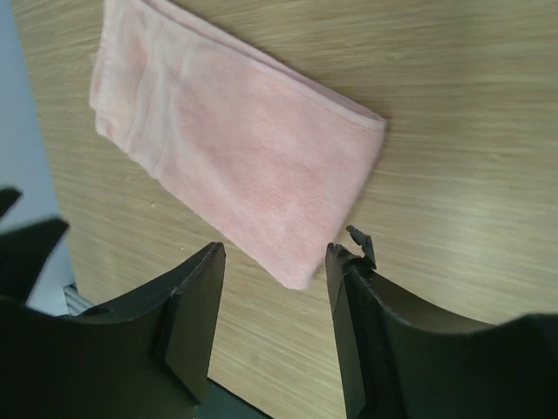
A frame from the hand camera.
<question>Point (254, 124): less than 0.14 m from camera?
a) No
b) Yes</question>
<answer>a) No</answer>
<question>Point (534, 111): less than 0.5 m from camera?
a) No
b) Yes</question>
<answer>b) Yes</answer>
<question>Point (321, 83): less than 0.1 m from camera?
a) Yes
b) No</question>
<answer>b) No</answer>
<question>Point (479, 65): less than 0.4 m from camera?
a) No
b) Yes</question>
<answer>b) Yes</answer>
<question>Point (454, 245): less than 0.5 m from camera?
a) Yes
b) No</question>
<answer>a) Yes</answer>
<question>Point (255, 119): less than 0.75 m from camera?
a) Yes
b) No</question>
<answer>a) Yes</answer>
